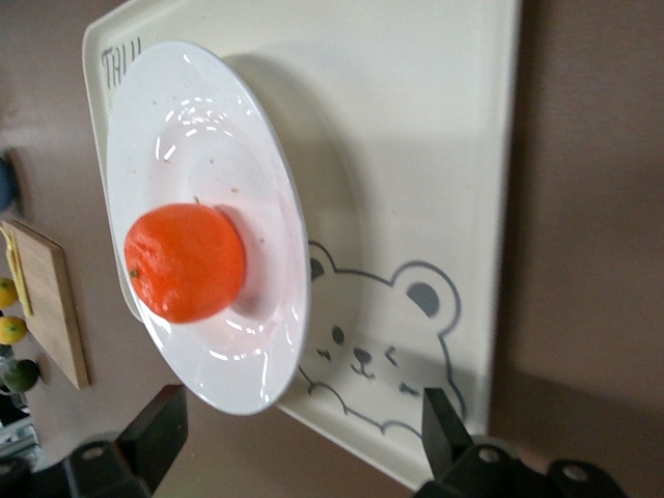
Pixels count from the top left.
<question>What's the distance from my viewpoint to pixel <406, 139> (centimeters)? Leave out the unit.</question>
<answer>17.2</answer>
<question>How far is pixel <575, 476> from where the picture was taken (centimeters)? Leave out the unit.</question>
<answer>9.4</answer>
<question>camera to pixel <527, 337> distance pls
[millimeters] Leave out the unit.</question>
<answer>157</answer>
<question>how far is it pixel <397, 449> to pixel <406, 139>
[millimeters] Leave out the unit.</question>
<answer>159</answer>
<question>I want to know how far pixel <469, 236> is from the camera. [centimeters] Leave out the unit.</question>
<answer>16.2</answer>
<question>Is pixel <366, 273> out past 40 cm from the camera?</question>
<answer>No</answer>
